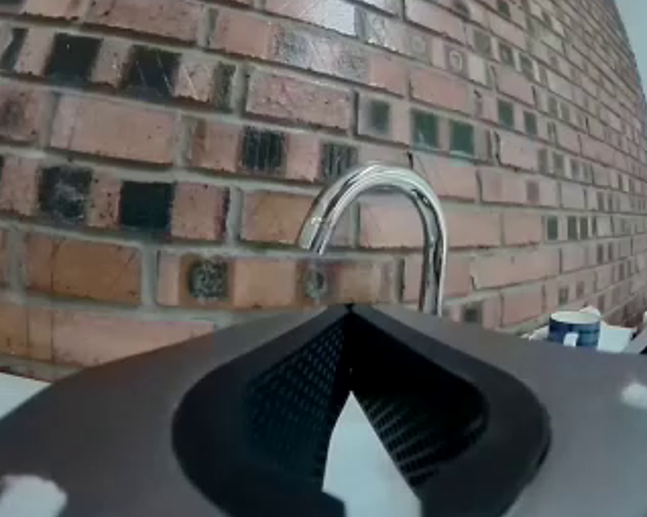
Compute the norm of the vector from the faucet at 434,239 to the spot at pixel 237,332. 217 mm.
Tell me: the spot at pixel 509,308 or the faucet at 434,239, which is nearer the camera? The faucet at 434,239.
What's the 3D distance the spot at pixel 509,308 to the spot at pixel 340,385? 426 mm.
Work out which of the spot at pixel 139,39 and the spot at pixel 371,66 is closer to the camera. The spot at pixel 139,39.
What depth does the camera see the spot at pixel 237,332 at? 97 mm.
